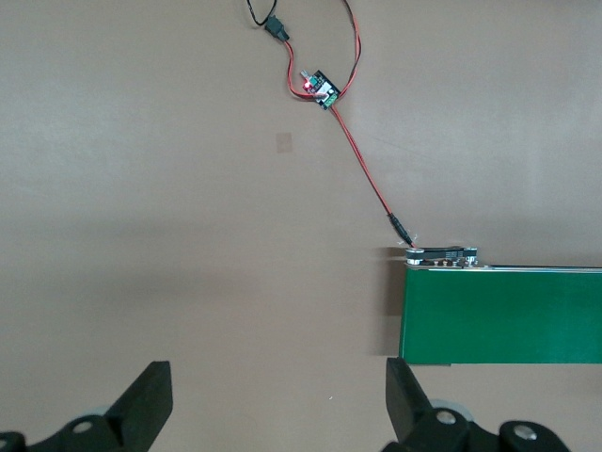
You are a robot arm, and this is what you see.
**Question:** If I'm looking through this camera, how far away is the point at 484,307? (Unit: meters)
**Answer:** 0.546

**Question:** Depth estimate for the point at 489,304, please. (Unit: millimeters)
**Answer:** 545

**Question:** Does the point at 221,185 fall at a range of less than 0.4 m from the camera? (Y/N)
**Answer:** N

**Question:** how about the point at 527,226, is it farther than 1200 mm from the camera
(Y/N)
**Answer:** N

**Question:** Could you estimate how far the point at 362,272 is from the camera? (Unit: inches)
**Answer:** 23.6

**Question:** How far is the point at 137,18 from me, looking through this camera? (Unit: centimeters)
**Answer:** 52.0

